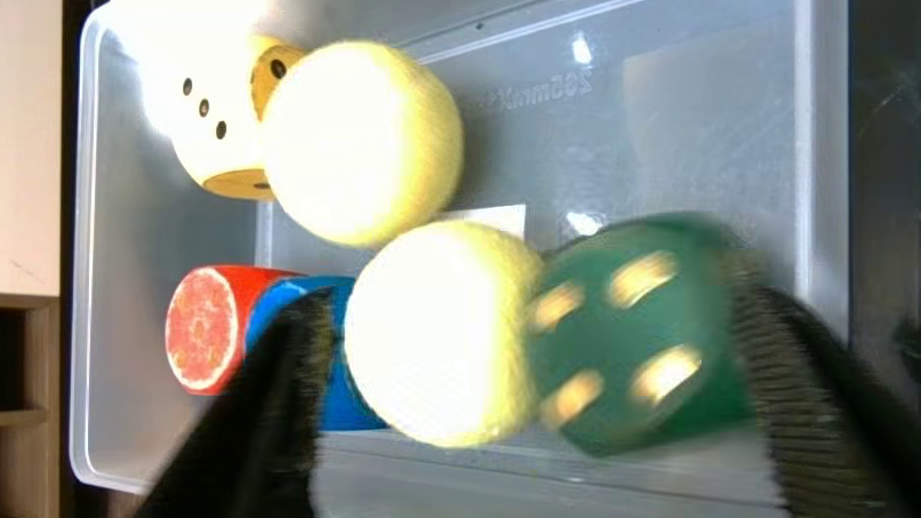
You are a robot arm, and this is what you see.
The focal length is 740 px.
The real width of the yellow-green tennis ball at column 359, row 127 is roughly 62 millimeters.
Out of the green die at column 629, row 327 and the yellow-green tennis ball at column 359, row 127, closest to the camera is the green die.
